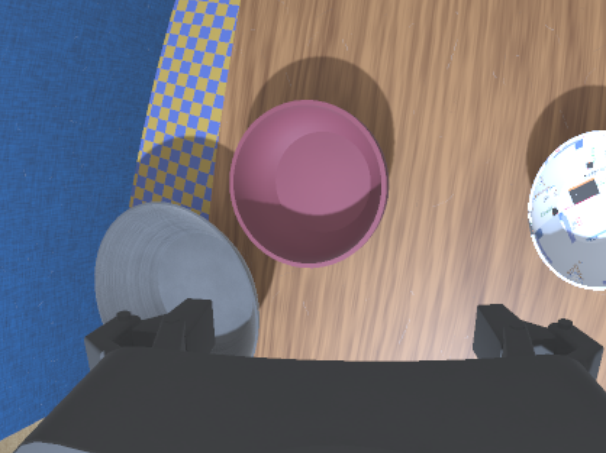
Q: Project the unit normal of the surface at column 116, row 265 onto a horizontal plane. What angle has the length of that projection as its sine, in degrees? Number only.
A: 62
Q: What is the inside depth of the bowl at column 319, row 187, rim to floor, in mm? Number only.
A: 41
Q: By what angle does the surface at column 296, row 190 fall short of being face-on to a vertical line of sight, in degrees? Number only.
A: 0
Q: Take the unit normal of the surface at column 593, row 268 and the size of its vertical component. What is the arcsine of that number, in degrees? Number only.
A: 34
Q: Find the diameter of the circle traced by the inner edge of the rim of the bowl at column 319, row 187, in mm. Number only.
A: 119
